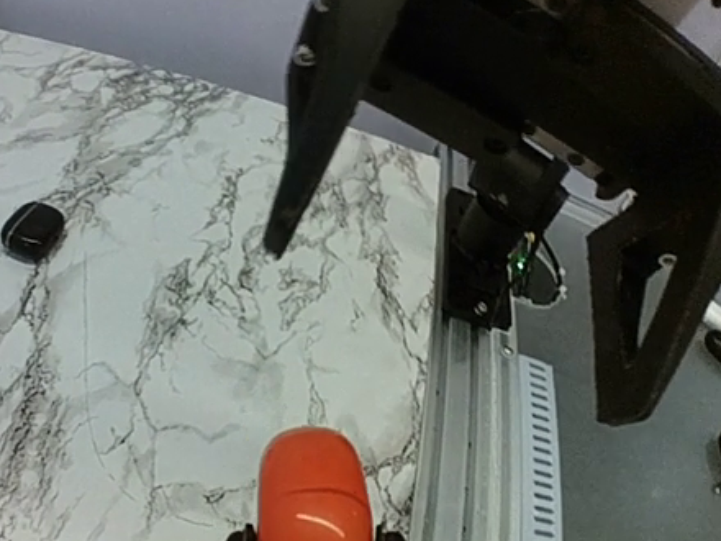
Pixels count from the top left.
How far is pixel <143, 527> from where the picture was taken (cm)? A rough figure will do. 29 cm
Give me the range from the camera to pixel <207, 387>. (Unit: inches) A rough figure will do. 14 in
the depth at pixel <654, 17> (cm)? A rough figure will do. 13 cm
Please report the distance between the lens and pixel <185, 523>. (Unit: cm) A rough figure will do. 30 cm
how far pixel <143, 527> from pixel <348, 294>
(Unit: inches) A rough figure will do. 10 in
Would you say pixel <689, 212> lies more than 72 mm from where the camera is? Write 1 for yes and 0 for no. 1
